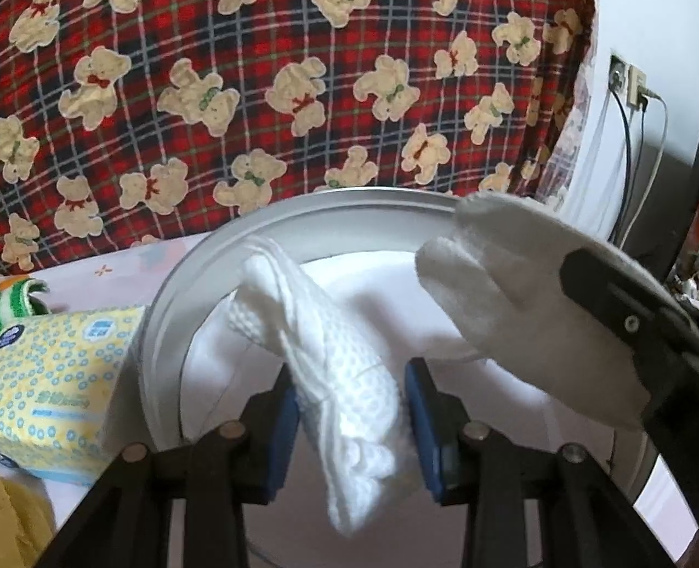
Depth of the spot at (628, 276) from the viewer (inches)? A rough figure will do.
3in.

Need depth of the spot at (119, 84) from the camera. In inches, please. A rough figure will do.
8in.

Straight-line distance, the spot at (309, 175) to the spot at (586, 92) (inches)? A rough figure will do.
16in.

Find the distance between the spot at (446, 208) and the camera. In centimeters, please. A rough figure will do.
27cm.

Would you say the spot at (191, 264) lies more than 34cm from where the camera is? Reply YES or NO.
NO.

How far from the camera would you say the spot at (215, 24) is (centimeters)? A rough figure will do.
20cm.

